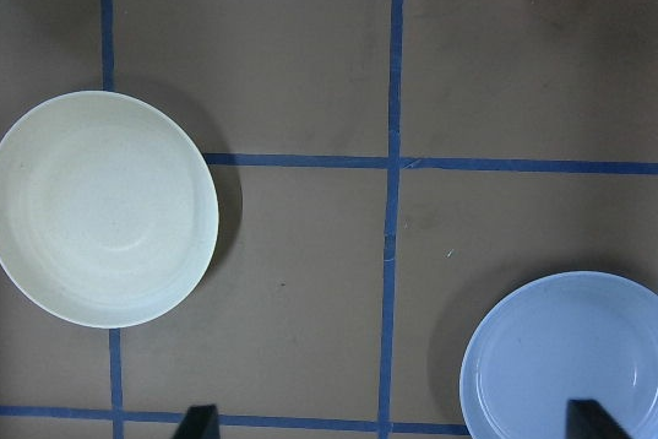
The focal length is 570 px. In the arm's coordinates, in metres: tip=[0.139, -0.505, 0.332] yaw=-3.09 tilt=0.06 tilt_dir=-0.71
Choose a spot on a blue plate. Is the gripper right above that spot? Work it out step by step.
Blue plate: at (582, 332)
Where the gripper would land: (377, 247)
Gap right in the picture ~ 0.177 m
Gap up in the picture ~ -0.079 m
Picture right, in the arm's axes = (cos(yaw), sin(yaw)) = (cos(-3.09), sin(-3.09)) = (-0.999, -0.052)
Picture up, in the arm's axes = (-sin(yaw), cos(yaw)) = (0.052, -0.999)
Move = gap right * picture right + gap up * picture up = 0.177 * (-0.999, -0.052) + (-0.079) * (0.052, -0.999) = (-0.181, 0.070) m
Goal = tip + move = (0.139, -0.505) + (-0.181, 0.070) = (-0.042, -0.435) m
Distance to move = sqrt((-0.181)**2 + 0.070**2) = 0.194 m
Lined up (within 0.02 m)? 0.194 >= 0.02, so no
